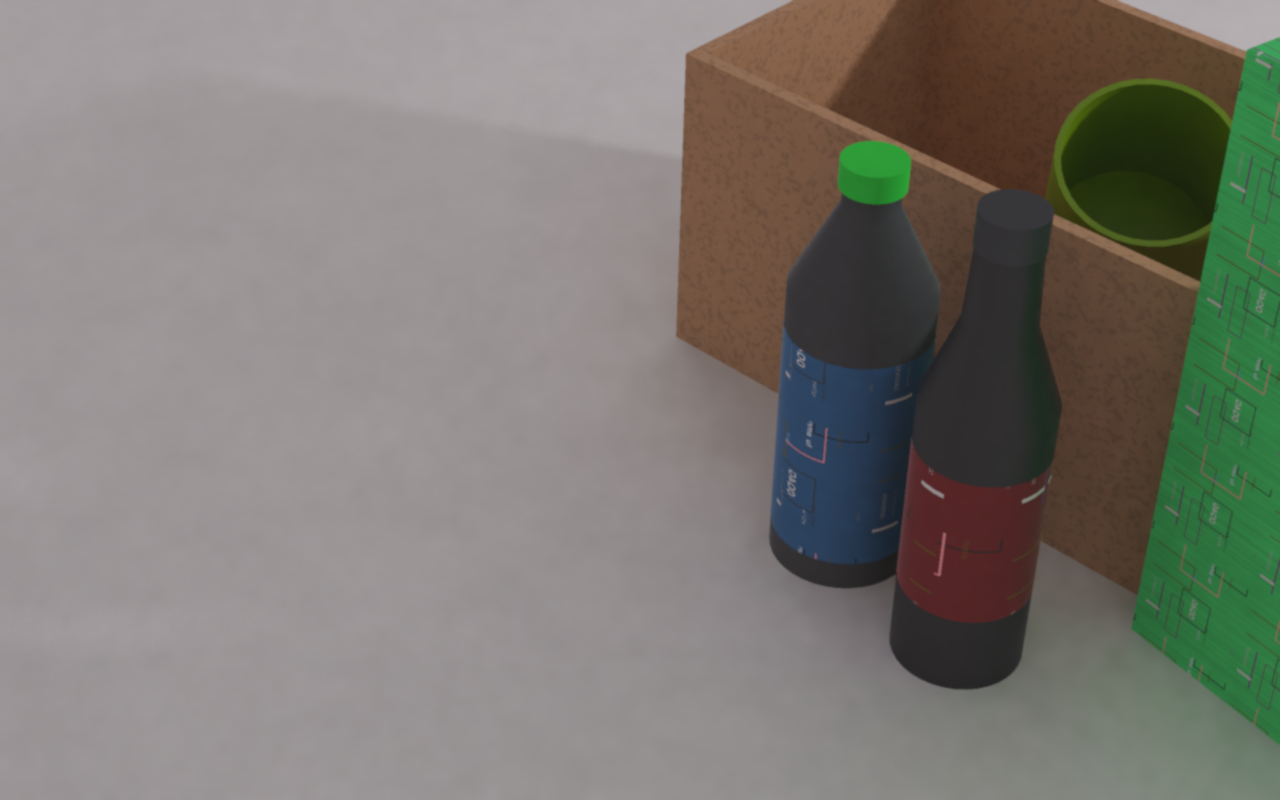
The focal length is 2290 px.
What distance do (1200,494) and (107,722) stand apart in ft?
1.568

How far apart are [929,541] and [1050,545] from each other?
5.49 inches

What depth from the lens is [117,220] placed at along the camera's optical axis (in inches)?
51.31

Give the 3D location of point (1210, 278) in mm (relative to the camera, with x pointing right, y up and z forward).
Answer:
(230, 49, 923)

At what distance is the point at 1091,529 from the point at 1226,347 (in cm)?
16.1

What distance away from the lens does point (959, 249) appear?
1047 mm

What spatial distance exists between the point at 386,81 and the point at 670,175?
0.207 metres

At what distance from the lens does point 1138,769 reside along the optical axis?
38.35 inches

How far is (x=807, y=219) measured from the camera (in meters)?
1.110

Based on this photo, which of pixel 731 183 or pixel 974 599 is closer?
pixel 974 599

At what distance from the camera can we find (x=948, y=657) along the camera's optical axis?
100.1 centimetres

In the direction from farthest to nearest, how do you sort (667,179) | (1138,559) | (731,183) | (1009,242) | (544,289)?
1. (667,179)
2. (544,289)
3. (731,183)
4. (1138,559)
5. (1009,242)

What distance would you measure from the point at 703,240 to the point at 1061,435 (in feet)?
0.732

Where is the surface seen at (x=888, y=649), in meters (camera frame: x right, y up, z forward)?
(0.112, -0.112, 1.031)

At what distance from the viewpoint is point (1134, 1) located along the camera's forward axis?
1.545 metres

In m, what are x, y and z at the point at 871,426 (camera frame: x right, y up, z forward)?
(0.102, -0.012, 1.006)

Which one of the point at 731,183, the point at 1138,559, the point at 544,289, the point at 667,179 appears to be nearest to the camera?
the point at 1138,559

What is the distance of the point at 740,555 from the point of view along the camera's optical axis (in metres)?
1.080

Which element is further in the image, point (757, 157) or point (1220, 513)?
point (757, 157)

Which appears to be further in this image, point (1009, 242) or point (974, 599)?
point (974, 599)

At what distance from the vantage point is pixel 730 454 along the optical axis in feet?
3.746

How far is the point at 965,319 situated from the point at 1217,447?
0.126 metres

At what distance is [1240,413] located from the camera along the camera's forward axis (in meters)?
0.936
